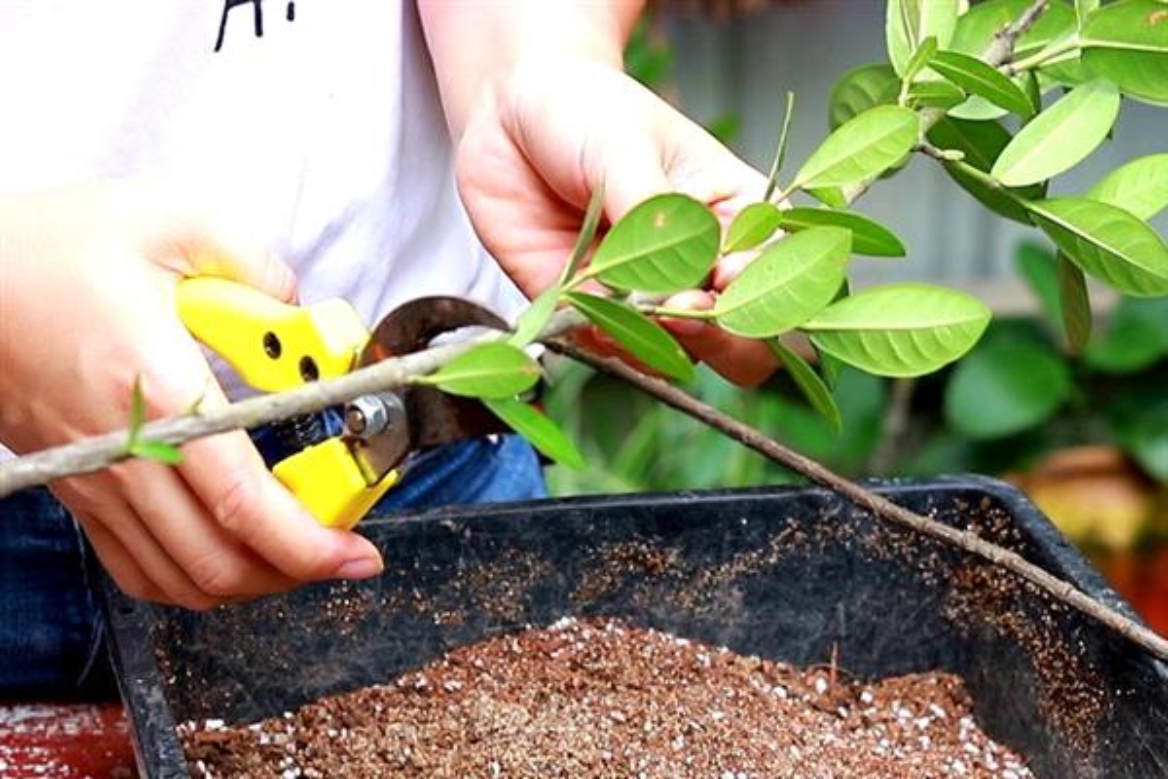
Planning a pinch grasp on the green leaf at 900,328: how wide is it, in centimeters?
It measures about 3 cm.
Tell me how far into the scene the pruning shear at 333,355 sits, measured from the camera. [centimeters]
It's about 114 cm away.
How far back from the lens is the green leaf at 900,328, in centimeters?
Maybe 118 cm.
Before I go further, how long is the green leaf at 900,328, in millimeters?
Roughly 68 mm at its longest.
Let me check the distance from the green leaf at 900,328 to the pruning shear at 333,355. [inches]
Around 8 in, point to point.
